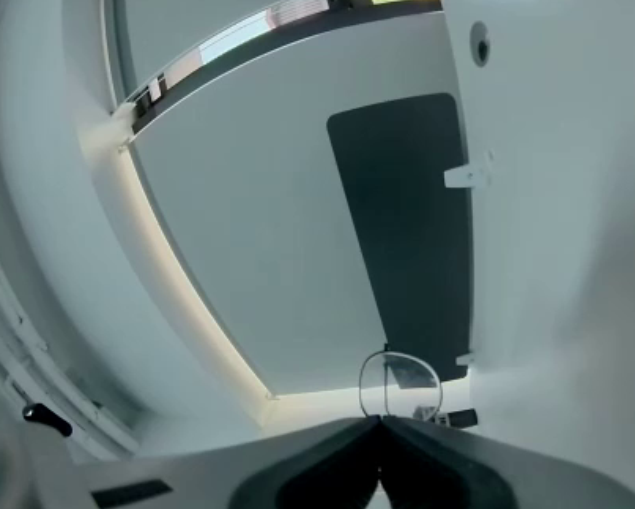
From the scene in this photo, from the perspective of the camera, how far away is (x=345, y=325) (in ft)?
2.767

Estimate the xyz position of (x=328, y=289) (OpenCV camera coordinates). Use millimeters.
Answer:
(35, 115, 797)

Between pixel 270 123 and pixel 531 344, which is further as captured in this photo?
pixel 270 123

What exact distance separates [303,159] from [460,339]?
0.678m

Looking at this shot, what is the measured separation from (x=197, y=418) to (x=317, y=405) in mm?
791

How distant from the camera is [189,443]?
3.692 ft

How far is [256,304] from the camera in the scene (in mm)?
902

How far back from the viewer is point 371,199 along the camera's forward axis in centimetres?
47.3

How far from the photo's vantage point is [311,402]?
41.12 inches

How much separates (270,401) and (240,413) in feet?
0.578

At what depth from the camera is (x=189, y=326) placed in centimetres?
92.0

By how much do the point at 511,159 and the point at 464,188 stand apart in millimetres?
172

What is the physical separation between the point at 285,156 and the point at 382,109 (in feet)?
1.080

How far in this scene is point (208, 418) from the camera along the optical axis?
1162 mm

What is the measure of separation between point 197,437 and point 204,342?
74.9 cm

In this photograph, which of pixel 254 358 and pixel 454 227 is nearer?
pixel 454 227

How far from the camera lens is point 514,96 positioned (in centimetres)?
20.8

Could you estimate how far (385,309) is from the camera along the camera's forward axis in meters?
0.572

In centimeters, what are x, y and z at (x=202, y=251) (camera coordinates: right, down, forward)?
(-41.2, -1.9, 86.2)

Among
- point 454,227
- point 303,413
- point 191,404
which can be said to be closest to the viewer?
point 454,227

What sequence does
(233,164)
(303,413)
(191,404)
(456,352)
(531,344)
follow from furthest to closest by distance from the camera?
(191,404)
(303,413)
(233,164)
(456,352)
(531,344)

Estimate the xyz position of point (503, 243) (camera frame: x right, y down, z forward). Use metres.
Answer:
(0.302, -0.030, 0.317)

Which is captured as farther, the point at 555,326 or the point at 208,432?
the point at 208,432
